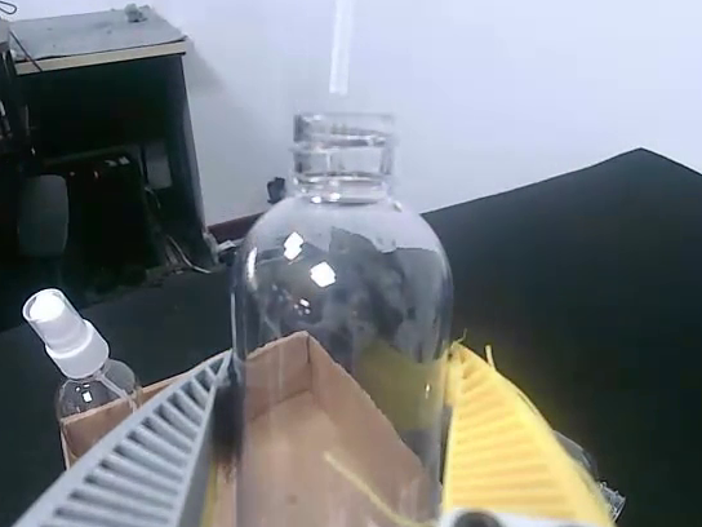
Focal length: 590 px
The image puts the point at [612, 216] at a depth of 655 mm.
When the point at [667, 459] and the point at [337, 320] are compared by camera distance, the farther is the point at [667, 459].
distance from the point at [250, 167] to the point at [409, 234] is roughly 1843 mm
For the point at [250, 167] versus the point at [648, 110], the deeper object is the point at [250, 167].
